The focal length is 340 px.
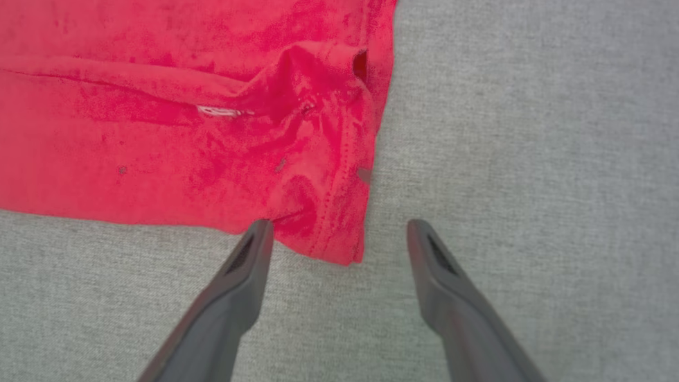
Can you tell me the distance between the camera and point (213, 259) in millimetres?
153

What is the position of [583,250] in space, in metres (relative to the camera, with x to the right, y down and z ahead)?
(0.111, 0.027, 0.152)

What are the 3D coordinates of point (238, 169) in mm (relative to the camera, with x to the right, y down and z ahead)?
(-47, -10, 157)

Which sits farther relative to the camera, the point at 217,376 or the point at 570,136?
the point at 570,136

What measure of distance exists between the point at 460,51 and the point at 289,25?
83 millimetres

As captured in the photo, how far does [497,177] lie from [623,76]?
0.274 feet

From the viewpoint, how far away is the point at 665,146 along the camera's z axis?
6.31 inches

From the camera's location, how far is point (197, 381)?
59 mm

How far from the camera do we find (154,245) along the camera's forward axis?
0.155 meters

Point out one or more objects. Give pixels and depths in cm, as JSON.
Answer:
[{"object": "rumpled garment", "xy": [102, 102], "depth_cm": 16.2}]

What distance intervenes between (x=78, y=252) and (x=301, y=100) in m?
0.128

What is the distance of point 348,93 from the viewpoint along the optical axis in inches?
5.83

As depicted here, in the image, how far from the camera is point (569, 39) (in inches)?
6.70

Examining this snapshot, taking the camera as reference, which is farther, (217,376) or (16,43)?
(16,43)

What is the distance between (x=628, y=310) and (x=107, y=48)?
0.915ft

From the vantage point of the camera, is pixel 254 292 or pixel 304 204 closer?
pixel 254 292

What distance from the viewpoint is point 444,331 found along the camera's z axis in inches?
3.09

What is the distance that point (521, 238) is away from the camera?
6.03 inches
